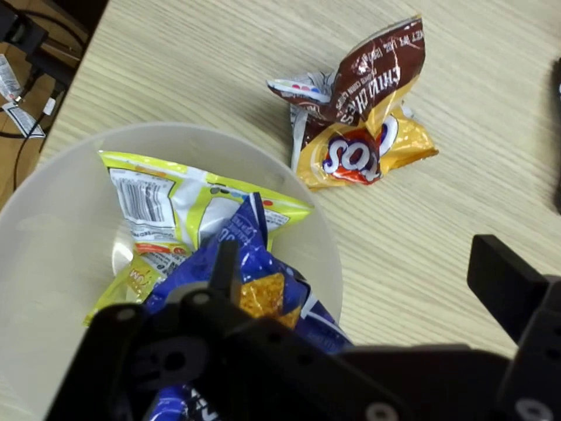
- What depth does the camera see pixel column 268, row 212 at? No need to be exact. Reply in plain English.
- In camera coordinates, pixel column 268, row 212 has a depth of 25 centimeters.
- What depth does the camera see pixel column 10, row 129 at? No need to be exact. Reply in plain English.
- In camera coordinates, pixel column 10, row 129 has a depth of 102 centimeters.
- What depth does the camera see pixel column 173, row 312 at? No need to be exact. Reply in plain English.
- In camera coordinates, pixel column 173, row 312 has a depth of 12 centimeters.
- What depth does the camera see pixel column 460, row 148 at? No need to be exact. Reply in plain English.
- In camera coordinates, pixel column 460, row 148 has a depth of 35 centimeters.
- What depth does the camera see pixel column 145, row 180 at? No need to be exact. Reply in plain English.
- In camera coordinates, pixel column 145, row 180 has a depth of 24 centimeters.
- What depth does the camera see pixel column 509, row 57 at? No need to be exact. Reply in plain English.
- In camera coordinates, pixel column 509, row 57 has a depth of 34 centimeters.
